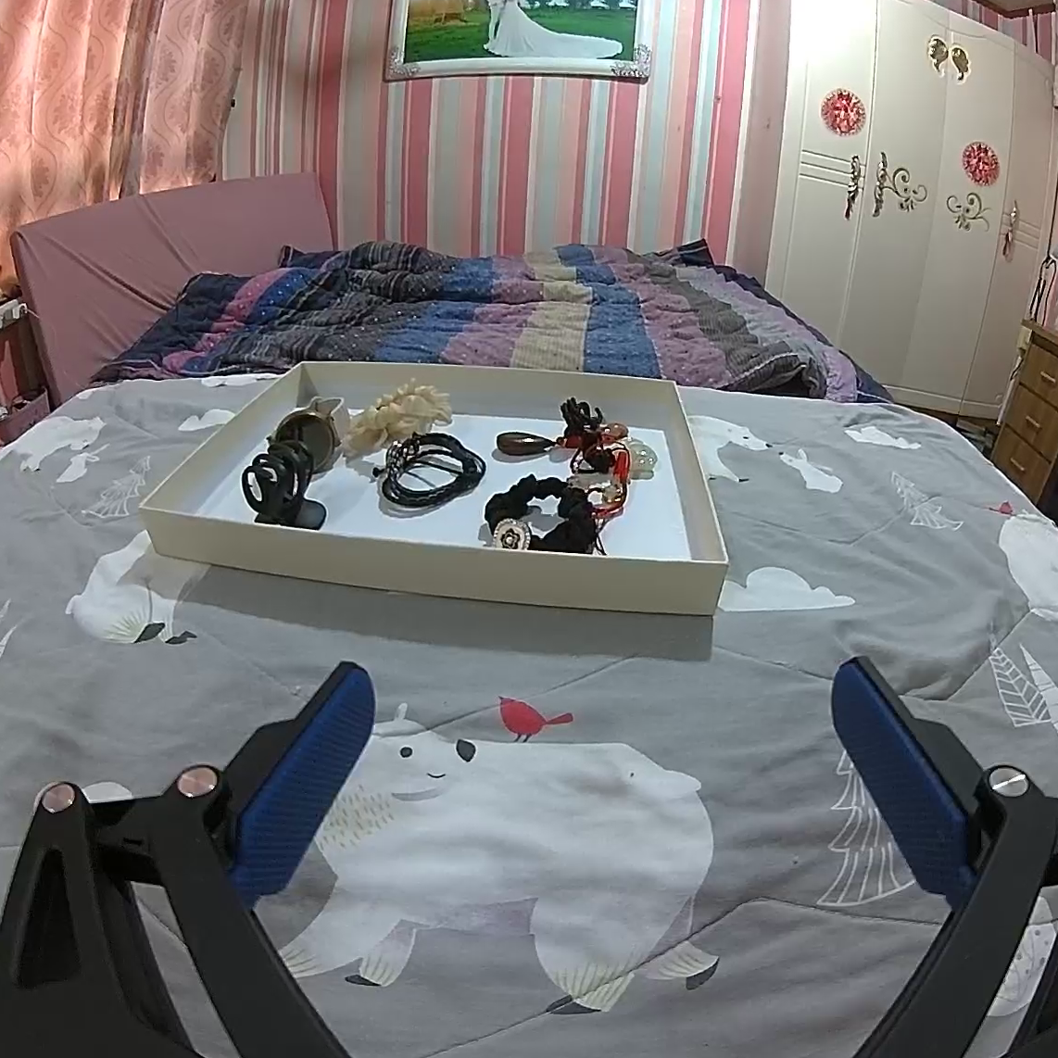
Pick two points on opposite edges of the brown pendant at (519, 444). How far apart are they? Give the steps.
True size ≈ 4.3 cm
Edge pixels: (497, 444), (557, 444)
Apparent size = 557 − 497 = 60 px
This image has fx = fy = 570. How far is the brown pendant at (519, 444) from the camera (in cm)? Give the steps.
Distance = focal length × true size ÷ apparent size = 570 × 4.3 ÷ 60 = 40.9 cm
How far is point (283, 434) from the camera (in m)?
0.34
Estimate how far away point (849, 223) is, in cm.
215.1
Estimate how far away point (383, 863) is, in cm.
15.6
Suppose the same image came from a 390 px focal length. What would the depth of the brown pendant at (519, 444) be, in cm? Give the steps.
Distance = focal length × true size ÷ apparent size = 390 × 4.3 ÷ 60 = 27.9 cm
